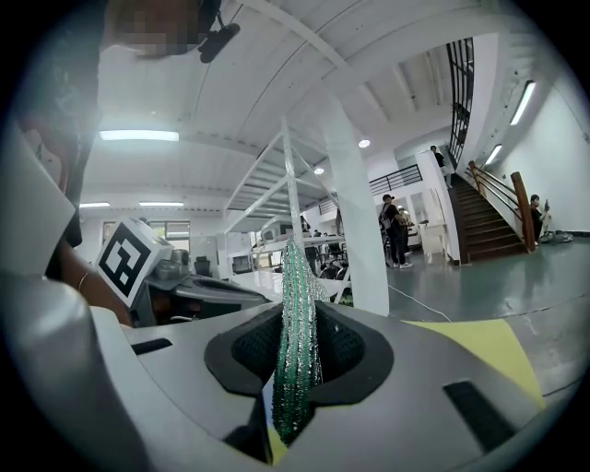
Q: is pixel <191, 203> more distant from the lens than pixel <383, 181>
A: no
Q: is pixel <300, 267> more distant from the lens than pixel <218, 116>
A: no
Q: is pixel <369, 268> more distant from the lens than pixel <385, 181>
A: no
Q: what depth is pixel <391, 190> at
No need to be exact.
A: 17 feet
